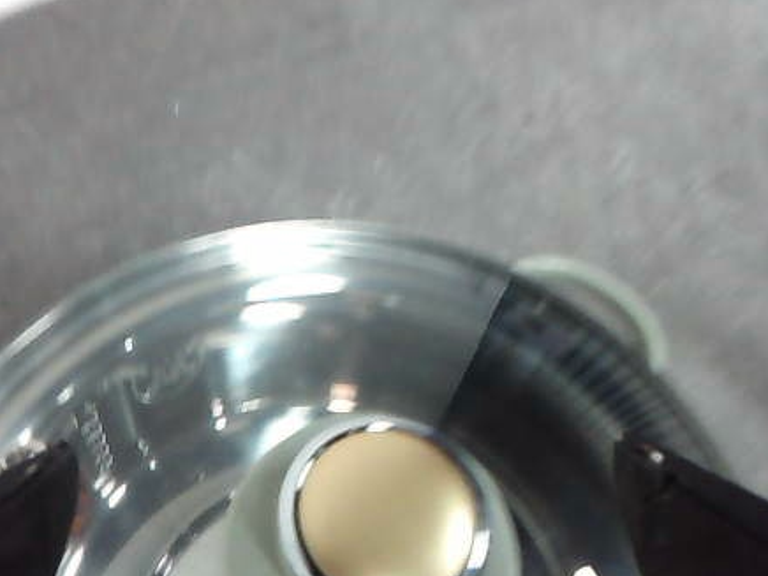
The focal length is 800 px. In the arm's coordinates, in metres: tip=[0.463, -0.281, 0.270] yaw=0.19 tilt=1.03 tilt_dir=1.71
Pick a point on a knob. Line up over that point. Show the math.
Knob: pixel (377, 557)
Where the gripper would land: (331, 564)
Gap right in the image: about 0.011 m
Gap up in the image: about 0.002 m
Image right, in the arm's axes = (cos(yaw), sin(yaw)) = (cos(0.19), sin(0.19)) = (0.982, 0.189)
Image up, in the arm's axes = (-sin(yaw), cos(yaw)) = (-0.189, 0.982)
Move = gap right * image right + gap up * image up = 0.011 * (0.982, 0.189) + 0.002 * (-0.189, 0.982) = (0.010, 0.004) m
Target = tip + move = (0.463, -0.281) + (0.010, 0.004) = (0.473, -0.277) m
Length of the move = sqrt(0.010^2 + 0.004^2) = 0.011 m
Already lined up (within 0.02 m)? 0.011 < 0.02, so yes
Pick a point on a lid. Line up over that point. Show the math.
Lid: pixel (210, 354)
Where the gripper would land: (331, 564)
Gap right in the image: about -0.039 m
Gap up in the image: about 0.096 m
Image right, in the arm's axes = (cos(yaw), sin(yaw)) = (cos(0.19), sin(0.19)) = (0.982, 0.189)
Image up, in the arm's axes = (-sin(yaw), cos(yaw)) = (-0.189, 0.982)
Move = gap right * image right + gap up * image up = -0.039 * (0.982, 0.189) + 0.096 * (-0.189, 0.982) = (-0.056, 0.087) m
Target = tip + move = (0.463, -0.281) + (-0.056, 0.087) = (0.407, -0.194) m
Length of the move = sqrt((-0.056)^2 + 0.087^2) = 0.103 m
Already lined up (within 0.02 m)? 0.103 >= 0.02, so no
